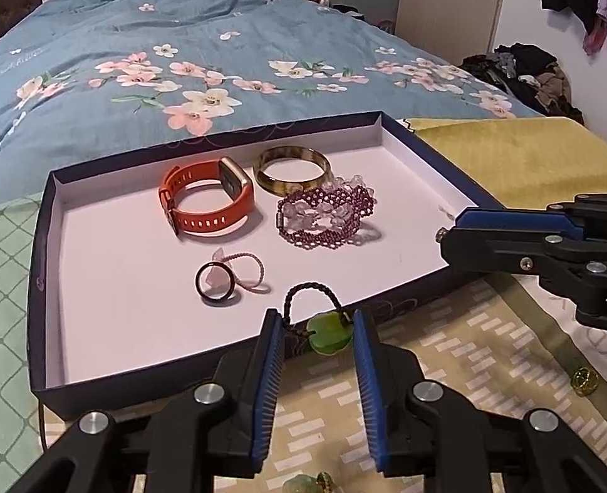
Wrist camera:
Input: What's the z-distance of the green jade pendant near (330,334) from the camera in centimeters? Answer in JSON.
Output: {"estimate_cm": 12.6}
Input: Is the point at (21,332) out past 44 cm from the camera? Answer in JSON.
Output: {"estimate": false}
Input: What's the length of the vector from the dark blue tray near (37,319) to the patterned cloth near (437,369) in centimeters? Answer in JSON.
Output: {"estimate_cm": 20.8}
Input: From this vantage point, how far off is the patterned cloth near (437,369) in centimeters? Answer in JSON.
Output: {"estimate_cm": 18.8}
Input: Give me the depth of the point at (333,44). Answer in centimeters. Answer in JSON.
Output: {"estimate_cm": 97.5}
Input: what is distance of the dark blue tray near (37,319) to the camera
Answer in centimeters. Answer in JSON.
Output: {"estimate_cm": 15.9}
Input: depth check: the point at (108,293) beyond the point at (99,15)? Answer in JSON.
Output: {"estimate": false}
